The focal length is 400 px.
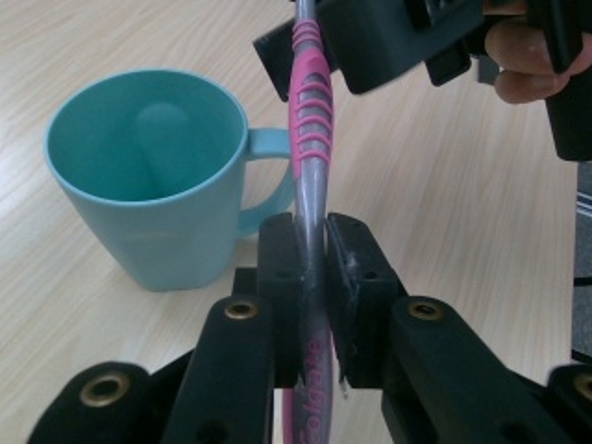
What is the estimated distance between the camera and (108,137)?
207mm

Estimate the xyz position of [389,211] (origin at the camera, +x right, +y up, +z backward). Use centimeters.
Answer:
(6.6, 0.7, -29.3)

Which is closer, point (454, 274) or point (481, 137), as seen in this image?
point (454, 274)

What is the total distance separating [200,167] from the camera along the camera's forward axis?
0.239 meters

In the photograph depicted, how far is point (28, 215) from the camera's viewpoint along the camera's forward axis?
25.8 centimetres

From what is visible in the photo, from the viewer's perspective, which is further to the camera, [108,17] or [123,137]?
[108,17]

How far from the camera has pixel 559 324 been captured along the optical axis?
10.12 inches

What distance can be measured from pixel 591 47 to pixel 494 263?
155mm

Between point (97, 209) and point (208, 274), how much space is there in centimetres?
9.0

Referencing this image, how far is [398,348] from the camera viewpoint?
69 mm

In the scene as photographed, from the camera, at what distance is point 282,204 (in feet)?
0.755

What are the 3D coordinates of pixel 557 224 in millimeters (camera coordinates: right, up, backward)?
(192, -2, -306)

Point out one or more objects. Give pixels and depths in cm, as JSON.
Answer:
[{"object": "pink toothbrush", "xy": [309, 139], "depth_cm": 10.2}]

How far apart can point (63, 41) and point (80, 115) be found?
246 millimetres

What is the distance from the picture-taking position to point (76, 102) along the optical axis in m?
0.183

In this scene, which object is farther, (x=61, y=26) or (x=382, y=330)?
(x=61, y=26)

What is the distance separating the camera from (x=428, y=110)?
366mm

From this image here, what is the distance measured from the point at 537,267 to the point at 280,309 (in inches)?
10.38
